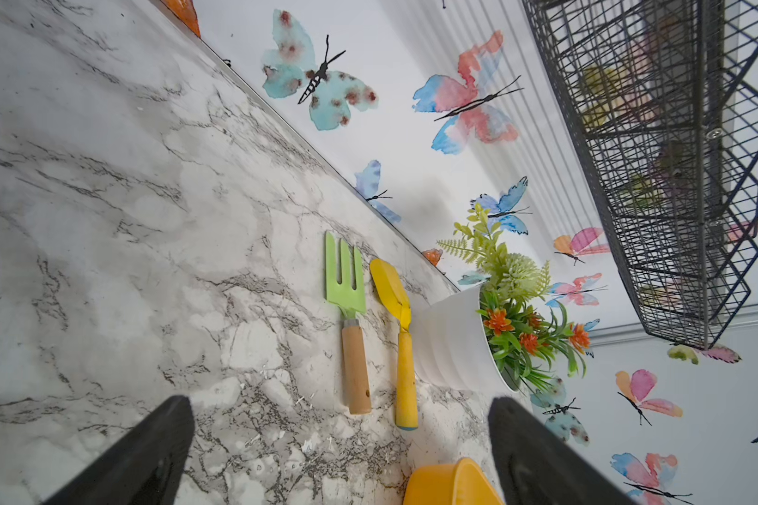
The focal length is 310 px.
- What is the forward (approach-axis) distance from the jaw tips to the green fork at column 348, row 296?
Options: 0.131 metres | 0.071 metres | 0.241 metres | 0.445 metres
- 0.241 metres
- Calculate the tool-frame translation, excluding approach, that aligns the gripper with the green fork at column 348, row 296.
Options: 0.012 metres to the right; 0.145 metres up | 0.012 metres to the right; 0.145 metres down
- 0.012 metres to the right; 0.145 metres down
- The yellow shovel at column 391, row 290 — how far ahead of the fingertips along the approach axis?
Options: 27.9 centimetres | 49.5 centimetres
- 27.9 centimetres
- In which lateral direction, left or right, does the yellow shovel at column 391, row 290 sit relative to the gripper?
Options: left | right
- right
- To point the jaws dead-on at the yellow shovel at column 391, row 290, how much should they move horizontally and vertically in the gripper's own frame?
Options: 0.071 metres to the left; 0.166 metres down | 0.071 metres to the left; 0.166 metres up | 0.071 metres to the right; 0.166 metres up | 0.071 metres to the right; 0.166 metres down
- 0.071 metres to the right; 0.166 metres down
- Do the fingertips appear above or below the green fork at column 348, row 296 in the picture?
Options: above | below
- below
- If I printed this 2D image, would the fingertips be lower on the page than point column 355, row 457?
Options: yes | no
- no
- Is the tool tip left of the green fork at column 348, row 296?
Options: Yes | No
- Yes
